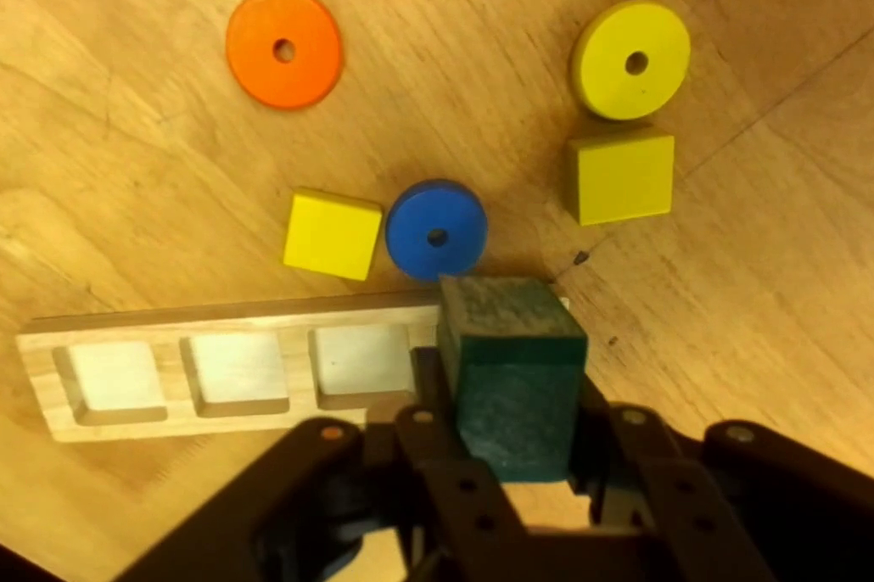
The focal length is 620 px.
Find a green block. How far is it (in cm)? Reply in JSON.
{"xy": [519, 412], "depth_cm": 14.0}
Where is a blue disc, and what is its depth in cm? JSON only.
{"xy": [436, 230], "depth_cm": 23.4}
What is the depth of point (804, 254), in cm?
24.7
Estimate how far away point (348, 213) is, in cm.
22.5
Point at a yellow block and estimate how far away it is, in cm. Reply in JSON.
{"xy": [333, 235], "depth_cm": 22.8}
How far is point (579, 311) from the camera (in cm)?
25.6
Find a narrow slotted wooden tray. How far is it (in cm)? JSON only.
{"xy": [299, 361], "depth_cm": 25.1}
